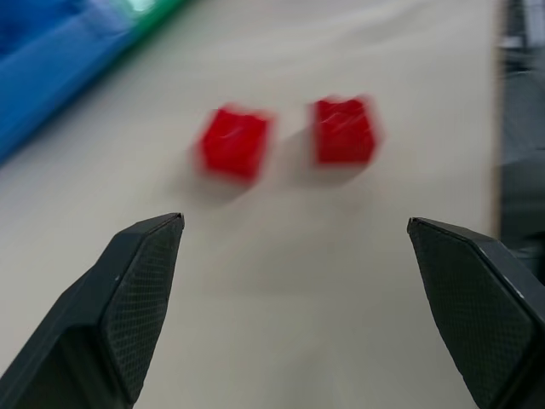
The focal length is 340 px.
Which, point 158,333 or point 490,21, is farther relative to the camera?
point 490,21

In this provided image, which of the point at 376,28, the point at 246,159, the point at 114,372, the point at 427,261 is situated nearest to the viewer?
the point at 114,372

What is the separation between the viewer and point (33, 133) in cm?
19.6

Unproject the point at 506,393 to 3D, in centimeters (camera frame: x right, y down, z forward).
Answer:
(4.3, 3.5, 6.1)

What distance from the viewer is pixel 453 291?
0.252ft

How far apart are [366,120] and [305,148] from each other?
0.110 feet

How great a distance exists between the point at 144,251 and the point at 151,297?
1.1cm

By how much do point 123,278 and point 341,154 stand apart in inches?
4.96

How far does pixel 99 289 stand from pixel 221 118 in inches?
5.19

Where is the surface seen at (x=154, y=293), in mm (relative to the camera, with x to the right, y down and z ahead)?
(-27, 20, 76)

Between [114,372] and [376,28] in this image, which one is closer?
[114,372]

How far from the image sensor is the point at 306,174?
166 mm

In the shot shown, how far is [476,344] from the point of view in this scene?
69 mm

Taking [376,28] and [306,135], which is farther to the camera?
[376,28]

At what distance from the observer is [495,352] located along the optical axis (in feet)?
0.21

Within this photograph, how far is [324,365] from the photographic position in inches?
4.07

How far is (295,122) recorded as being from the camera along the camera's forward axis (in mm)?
186

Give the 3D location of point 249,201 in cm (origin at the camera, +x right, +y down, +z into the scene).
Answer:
(-1.1, -0.2, 15.9)

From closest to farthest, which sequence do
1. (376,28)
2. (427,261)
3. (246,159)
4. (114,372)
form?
(114,372) → (427,261) → (246,159) → (376,28)

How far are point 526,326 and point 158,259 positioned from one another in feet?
0.24

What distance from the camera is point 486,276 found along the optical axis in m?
0.07

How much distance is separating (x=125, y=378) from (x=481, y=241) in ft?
0.26

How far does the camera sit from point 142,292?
0.07 m
